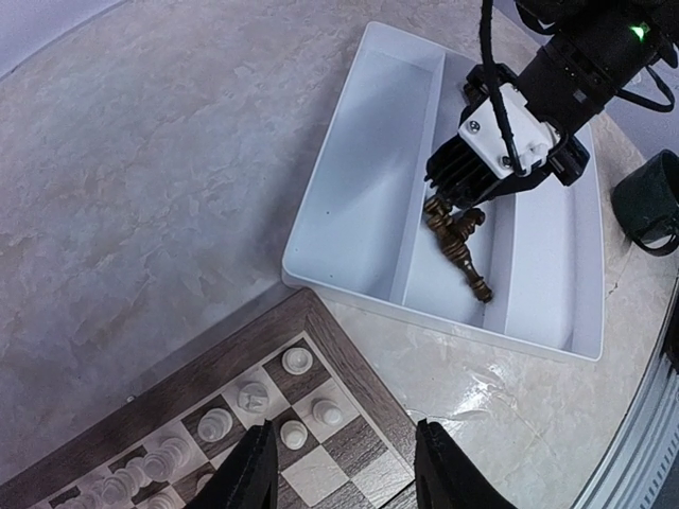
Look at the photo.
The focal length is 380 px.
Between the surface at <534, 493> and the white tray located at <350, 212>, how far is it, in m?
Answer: About 0.281 metres, straight-line.
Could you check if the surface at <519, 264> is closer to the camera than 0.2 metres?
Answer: No
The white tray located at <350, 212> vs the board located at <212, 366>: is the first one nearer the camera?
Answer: No
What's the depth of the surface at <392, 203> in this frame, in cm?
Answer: The camera is 29.3 centimetres from the surface at <392, 203>.
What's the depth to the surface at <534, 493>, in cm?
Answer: It's 24.0 centimetres away.
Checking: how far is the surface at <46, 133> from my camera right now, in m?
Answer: Estimated at 0.256 metres.
